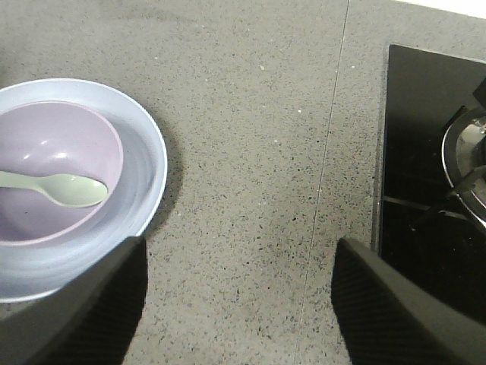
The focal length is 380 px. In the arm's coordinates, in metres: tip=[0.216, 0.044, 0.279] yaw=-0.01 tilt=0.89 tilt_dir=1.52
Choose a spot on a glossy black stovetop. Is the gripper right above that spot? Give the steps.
Glossy black stovetop: at (425, 175)
Going straight down, the gripper lands at: (224, 336)
Gap right in the picture ≈ 0.203 m
Gap up in the picture ≈ 0.158 m
Picture right, in the arm's axes = (cos(yaw), sin(yaw)) = (cos(-0.01), sin(-0.01)) = (1.000, -0.010)
Picture up, in the arm's axes = (-sin(yaw), cos(yaw)) = (0.010, 1.000)
Move = gap right × picture right + gap up × picture up = 0.203 × (1.000, -0.010) + 0.158 × (0.010, 1.000) = (0.205, 0.156) m
New position = tip + move = (0.216, 0.044) + (0.205, 0.156) = (0.421, 0.200) m
Distance to move = √(0.205² + 0.156²) = 0.258 m
Lined up (within 0.02 m)? 0.258 ≥ 0.02, so no
